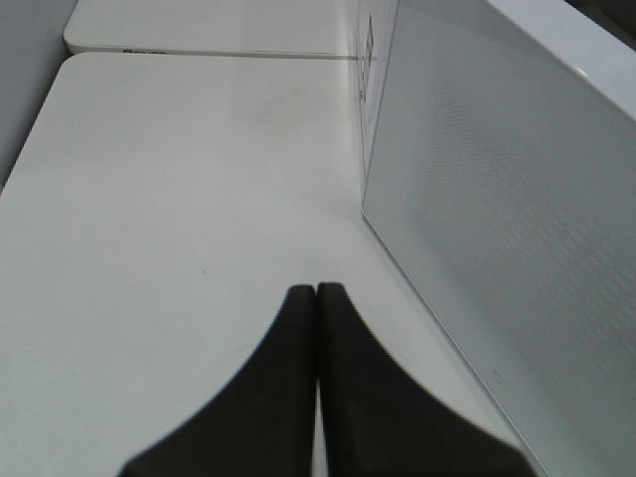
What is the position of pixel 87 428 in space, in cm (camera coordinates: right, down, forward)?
(-16.0, 14.9, 34.8)

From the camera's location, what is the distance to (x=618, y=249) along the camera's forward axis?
0.717 ft

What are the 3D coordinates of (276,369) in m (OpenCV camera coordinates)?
(-0.007, 0.025, 0.082)

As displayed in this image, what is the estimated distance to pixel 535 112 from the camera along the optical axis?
0.23 meters

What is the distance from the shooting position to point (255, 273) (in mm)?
423

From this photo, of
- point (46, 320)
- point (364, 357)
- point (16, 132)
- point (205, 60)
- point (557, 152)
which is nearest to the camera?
point (364, 357)

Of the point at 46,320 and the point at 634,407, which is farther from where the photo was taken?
the point at 46,320

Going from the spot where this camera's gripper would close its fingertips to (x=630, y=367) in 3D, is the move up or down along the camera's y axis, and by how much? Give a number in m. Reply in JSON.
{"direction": "down", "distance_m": 0.040}

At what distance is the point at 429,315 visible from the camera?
15.90 inches

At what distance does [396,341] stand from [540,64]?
241 mm

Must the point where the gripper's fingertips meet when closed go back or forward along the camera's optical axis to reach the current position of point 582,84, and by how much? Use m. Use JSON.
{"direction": "forward", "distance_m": 0.080}

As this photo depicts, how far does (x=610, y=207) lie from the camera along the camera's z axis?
0.21 m

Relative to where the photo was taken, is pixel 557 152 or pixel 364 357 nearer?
pixel 364 357

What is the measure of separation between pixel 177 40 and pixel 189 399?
0.45 m

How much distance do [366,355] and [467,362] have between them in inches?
12.85

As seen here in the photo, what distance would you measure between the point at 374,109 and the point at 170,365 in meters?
0.25

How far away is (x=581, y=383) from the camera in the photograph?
27.0cm

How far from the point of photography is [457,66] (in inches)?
10.51

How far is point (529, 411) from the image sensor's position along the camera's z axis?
329 mm

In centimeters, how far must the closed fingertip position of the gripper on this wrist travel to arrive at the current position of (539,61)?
17.1

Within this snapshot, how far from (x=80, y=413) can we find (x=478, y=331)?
0.29m

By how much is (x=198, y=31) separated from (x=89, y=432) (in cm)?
48.1

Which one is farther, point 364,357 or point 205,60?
point 205,60

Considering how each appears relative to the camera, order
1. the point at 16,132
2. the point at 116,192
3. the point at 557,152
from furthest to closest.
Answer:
the point at 16,132 > the point at 116,192 > the point at 557,152

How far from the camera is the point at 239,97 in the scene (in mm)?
558

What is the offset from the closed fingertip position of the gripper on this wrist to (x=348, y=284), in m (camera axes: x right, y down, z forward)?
(0.028, 0.026, 0.298)

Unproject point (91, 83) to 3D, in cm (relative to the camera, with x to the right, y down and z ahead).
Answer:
(-25.7, -15.2, 56.7)
